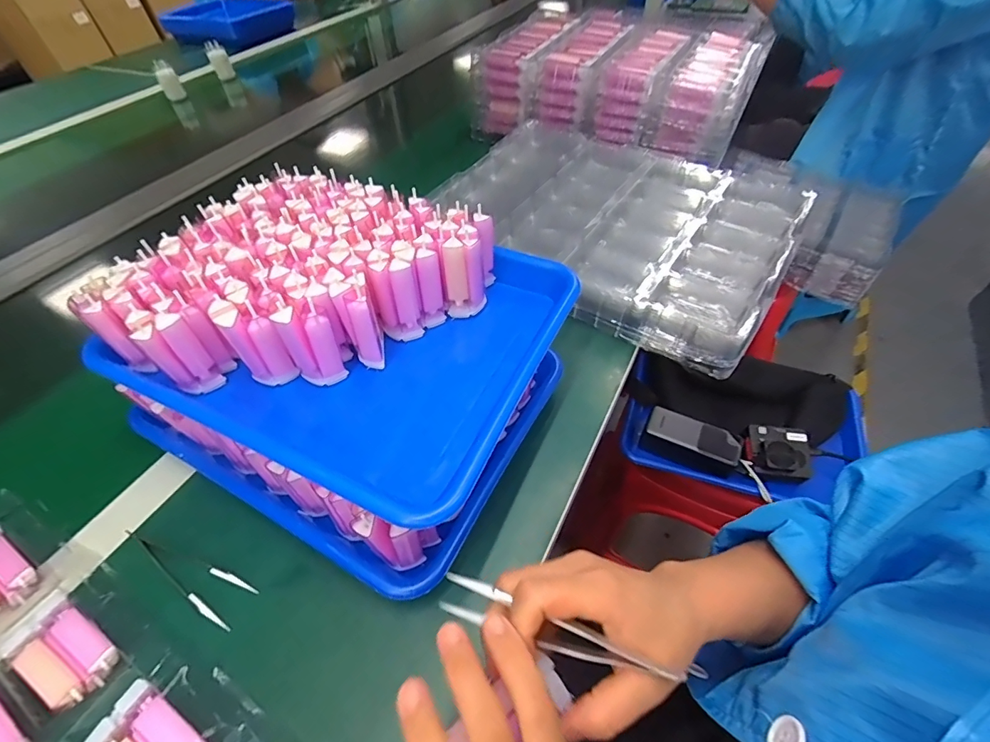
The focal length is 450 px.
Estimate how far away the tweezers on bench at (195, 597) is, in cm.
32.6
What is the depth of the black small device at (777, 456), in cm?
61.7
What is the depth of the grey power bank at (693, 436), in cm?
63.2
